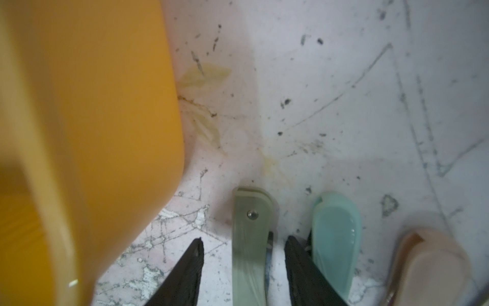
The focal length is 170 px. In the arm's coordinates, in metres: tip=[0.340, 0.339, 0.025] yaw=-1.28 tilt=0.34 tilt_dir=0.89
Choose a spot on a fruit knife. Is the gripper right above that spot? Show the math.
Fruit knife: pixel (249, 252)
Where the gripper would land: (243, 248)
Offset right in the picture ≈ 0.004 m
Offset up in the picture ≈ 0.000 m
Picture right, in the arm's axes = (cos(yaw), sin(yaw)) = (cos(-1.28), sin(-1.28)) = (0.287, -0.958)
Picture up, in the arm's axes = (-sin(yaw), cos(yaw)) = (0.958, 0.287)
Move = offset right × picture right + offset up × picture up = 0.004 × (0.287, -0.958) + 0.000 × (0.958, 0.287) = (0.001, -0.004) m
Target = tip + move = (0.340, 0.339) + (0.001, -0.004) = (0.341, 0.335) m
Length of the move = √(0.001² + (-0.004)²) = 0.004 m
Lined up (within 0.02 m)? 0.004 < 0.02, so yes
